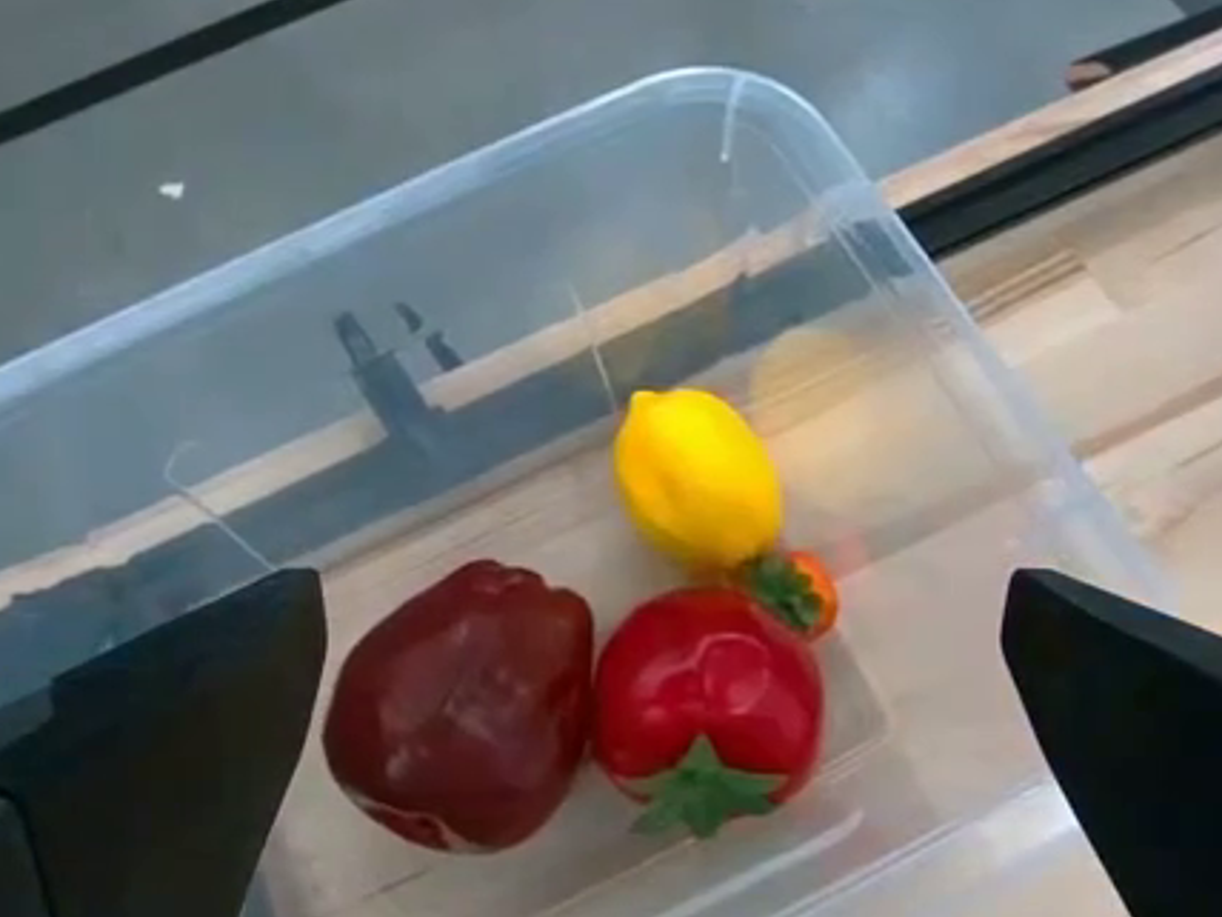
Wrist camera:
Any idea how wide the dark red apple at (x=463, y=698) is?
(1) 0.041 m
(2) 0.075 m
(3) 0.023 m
(2) 0.075 m
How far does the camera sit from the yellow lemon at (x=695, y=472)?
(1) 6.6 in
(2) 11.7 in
(2) 11.7 in
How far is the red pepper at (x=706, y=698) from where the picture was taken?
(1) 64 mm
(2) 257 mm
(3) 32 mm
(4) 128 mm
(2) 257 mm
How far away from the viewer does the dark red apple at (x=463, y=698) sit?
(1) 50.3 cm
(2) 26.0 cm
(2) 26.0 cm
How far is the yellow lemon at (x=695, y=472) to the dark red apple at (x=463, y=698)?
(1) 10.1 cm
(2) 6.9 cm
(1) 10.1 cm
